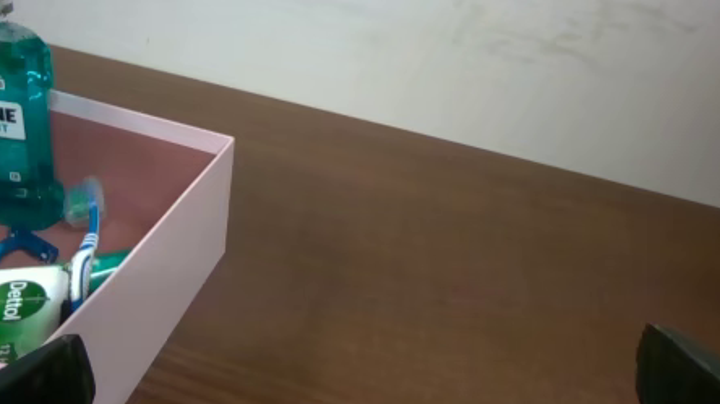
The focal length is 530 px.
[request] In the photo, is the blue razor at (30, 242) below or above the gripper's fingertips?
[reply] above
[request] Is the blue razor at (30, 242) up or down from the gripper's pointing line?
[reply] down
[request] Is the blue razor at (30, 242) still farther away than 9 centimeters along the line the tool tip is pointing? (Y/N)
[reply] Y
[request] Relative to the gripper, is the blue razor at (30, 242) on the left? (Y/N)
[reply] Y
